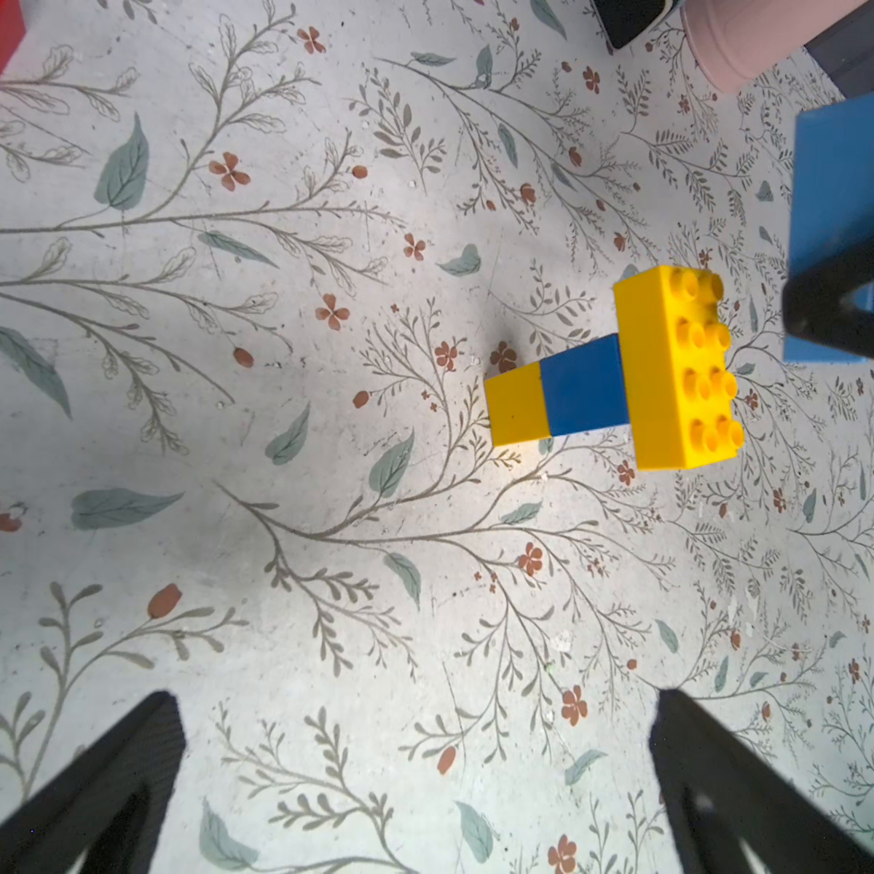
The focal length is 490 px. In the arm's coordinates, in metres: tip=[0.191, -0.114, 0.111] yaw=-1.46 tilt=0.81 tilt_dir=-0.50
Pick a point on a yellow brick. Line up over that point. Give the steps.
Yellow brick: pixel (673, 338)
Spot straight below the gripper: (272, 624)
Error right in the image ≈ 0.088 m
Error up in the image ≈ 0.086 m
Image right, in the arm's axes = (cos(yaw), sin(yaw)) = (cos(-1.46), sin(-1.46)) = (0.111, -0.994)
Image up, in the arm's axes = (-sin(yaw), cos(yaw)) = (0.994, 0.111)
Move = error right × image right + error up × image up = 0.088 × (0.111, -0.994) + 0.086 × (0.994, 0.111) = (0.095, -0.078) m
New position = tip + move = (0.191, -0.114) + (0.095, -0.078) = (0.286, -0.192) m
Distance to move = √(0.095² + (-0.078)²) = 0.123 m
Lined up already (within 0.02 m)? 0.123 ≥ 0.02, so no
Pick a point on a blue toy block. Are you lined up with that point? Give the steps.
Blue toy block: pixel (581, 374)
Spot straight below the gripper: (272, 624)
Error right in the image ≈ 0.093 m
Error up in the image ≈ 0.085 m
Image right, in the arm's axes = (cos(yaw), sin(yaw)) = (cos(-1.46), sin(-1.46)) = (0.111, -0.994)
Image up, in the arm's axes = (-sin(yaw), cos(yaw)) = (0.994, 0.111)
Move = error right × image right + error up × image up = 0.093 × (0.111, -0.994) + 0.085 × (0.994, 0.111) = (0.095, -0.083) m
New position = tip + move = (0.191, -0.114) + (0.095, -0.083) = (0.286, -0.197) m
Distance to move = √(0.095² + (-0.083)²) = 0.126 m
Lined up (within 0.02 m)? 0.126 ≥ 0.02, so no
